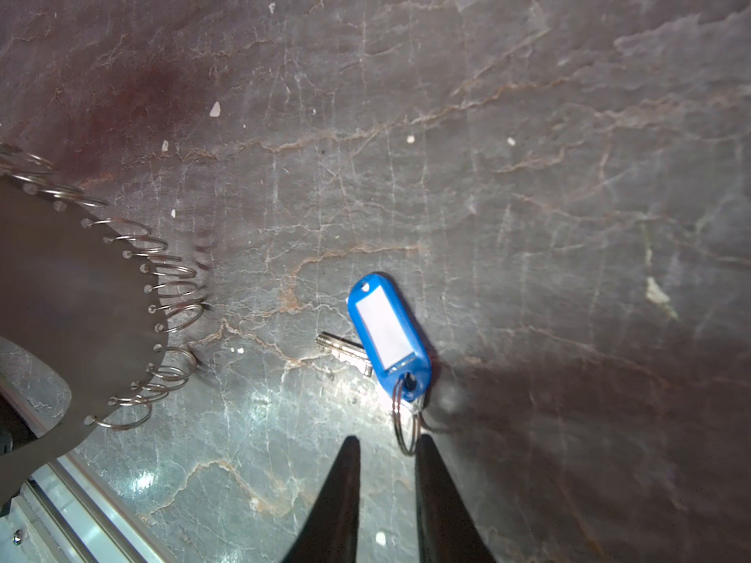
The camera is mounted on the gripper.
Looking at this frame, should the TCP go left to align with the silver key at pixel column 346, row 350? yes
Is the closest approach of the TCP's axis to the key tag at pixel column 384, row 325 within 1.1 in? yes
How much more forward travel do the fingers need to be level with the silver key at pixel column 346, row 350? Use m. 0.045 m forward.
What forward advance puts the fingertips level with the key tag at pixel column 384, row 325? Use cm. The key tag at pixel column 384, row 325 is 3.9 cm ahead.
